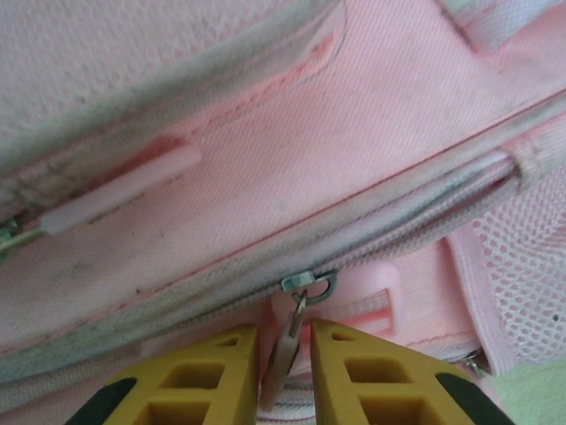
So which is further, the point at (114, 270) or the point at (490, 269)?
the point at (490, 269)
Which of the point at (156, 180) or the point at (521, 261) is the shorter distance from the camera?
the point at (156, 180)
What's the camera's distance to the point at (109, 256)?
7.4 cm
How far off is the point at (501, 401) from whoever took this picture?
13.3 cm
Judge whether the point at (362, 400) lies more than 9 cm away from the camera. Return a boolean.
false
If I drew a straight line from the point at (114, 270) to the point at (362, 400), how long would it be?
5.5 cm
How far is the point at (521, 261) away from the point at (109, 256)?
11.1 cm
